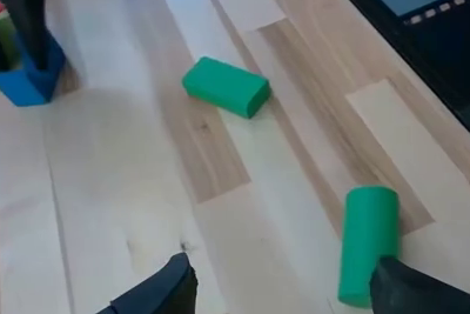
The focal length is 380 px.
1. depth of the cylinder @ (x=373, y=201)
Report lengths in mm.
The camera is 202 mm from the cylinder @ (x=373, y=201).
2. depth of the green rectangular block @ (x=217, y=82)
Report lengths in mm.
The camera is 278 mm from the green rectangular block @ (x=217, y=82).
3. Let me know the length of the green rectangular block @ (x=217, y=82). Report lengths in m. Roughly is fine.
Probably 0.06 m.
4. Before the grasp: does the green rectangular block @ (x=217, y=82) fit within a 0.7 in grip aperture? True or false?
false
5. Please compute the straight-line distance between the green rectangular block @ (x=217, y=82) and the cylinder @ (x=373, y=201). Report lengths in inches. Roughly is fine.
Approximately 6 in.
